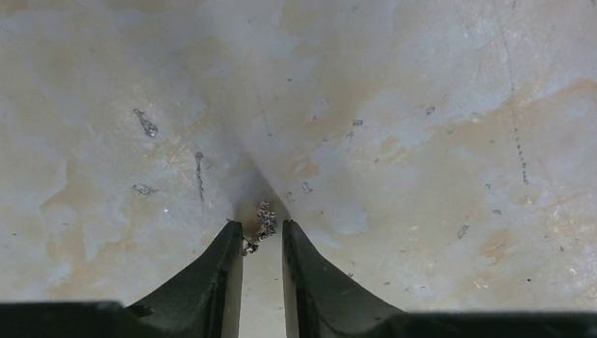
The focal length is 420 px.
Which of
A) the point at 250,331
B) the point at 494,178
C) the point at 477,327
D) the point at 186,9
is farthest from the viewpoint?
the point at 250,331

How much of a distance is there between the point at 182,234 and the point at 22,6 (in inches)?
3.54

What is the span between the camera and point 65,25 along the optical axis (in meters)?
0.118

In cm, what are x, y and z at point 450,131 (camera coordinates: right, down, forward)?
(4.7, -1.2, 13.5)

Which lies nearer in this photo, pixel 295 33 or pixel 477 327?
pixel 477 327

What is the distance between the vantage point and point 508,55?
4.89 inches

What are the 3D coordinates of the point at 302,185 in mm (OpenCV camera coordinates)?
(1, 6, 144)

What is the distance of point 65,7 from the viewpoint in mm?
115

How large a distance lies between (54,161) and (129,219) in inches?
1.30

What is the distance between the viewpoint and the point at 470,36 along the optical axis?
12.1 cm

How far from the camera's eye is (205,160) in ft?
0.456

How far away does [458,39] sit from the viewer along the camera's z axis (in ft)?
0.399

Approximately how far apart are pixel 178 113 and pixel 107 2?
1.47 inches

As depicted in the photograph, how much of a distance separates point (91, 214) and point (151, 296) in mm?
83

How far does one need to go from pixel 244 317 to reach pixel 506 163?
0.382ft

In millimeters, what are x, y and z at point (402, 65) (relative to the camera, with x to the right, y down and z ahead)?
(30, -30, 125)

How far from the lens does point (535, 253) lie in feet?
0.518

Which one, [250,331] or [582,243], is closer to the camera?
[582,243]

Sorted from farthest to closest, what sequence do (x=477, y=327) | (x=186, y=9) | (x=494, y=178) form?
(x=494, y=178) → (x=186, y=9) → (x=477, y=327)

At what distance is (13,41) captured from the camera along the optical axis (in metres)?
0.119

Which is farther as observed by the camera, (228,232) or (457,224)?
(457,224)

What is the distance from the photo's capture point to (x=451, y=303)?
0.557ft
